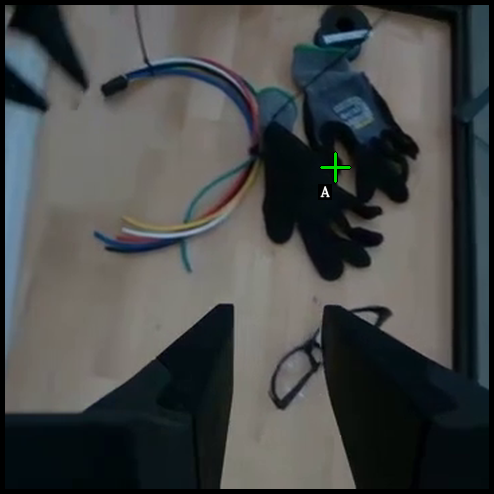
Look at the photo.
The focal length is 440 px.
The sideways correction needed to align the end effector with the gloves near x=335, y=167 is 107 millimeters right.
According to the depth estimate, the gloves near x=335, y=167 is 529 millimeters from the camera.
